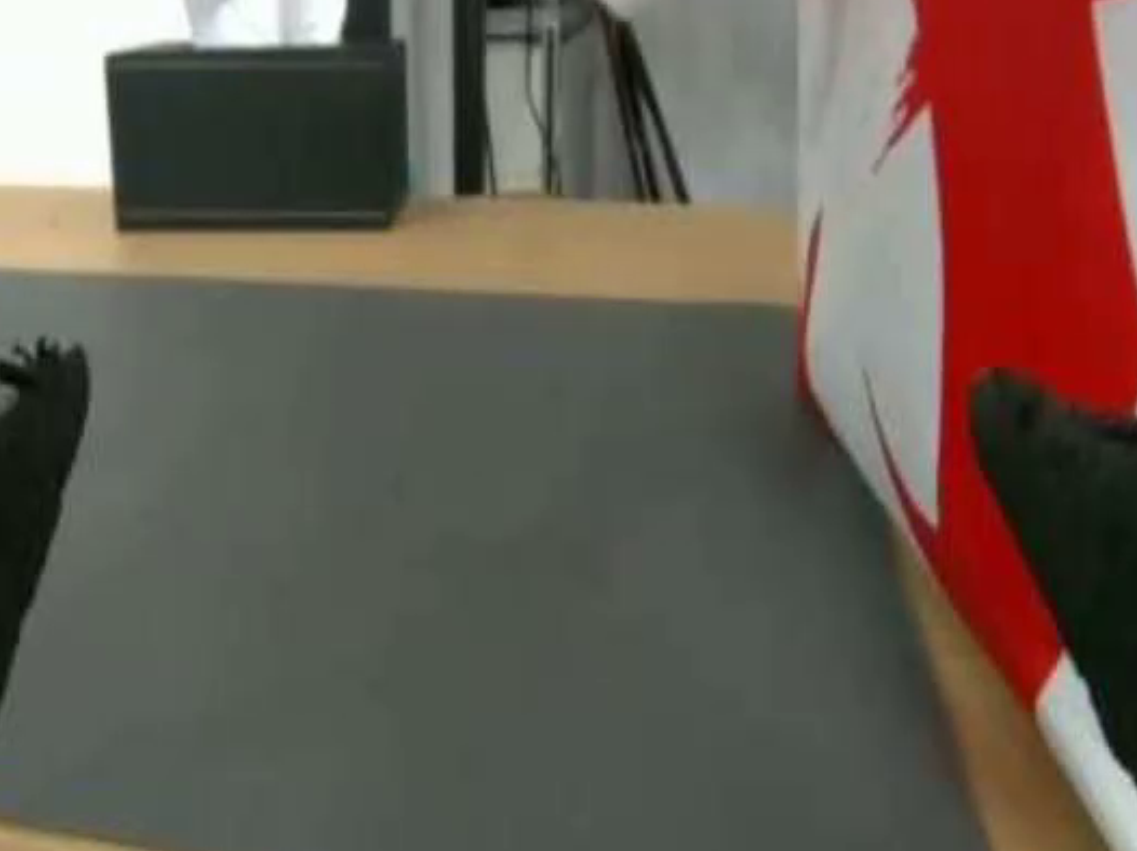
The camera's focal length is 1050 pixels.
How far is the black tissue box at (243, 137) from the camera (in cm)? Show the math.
Actual span ~ 21.0 cm
Edges: (112, 140), (406, 134)
Span in the image = sqrt((406 - 112)**2 + (140 - 134)**2) = 294 px
Depth = focal length * actual span / span in the image = 1050 * 21.0 / 294 = 75.0 cm
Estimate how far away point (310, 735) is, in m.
0.271
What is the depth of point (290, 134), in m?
0.730
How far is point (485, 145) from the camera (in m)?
1.621
